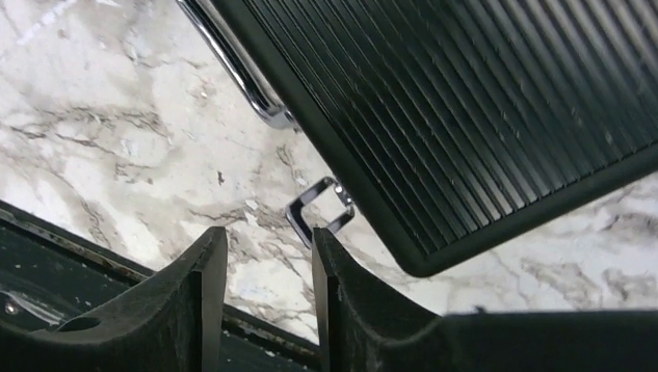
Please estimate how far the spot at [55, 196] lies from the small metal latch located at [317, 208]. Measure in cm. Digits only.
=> 20.3
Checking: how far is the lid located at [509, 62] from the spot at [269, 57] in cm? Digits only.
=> 9.2
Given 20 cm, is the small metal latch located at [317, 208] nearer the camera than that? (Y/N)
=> N.
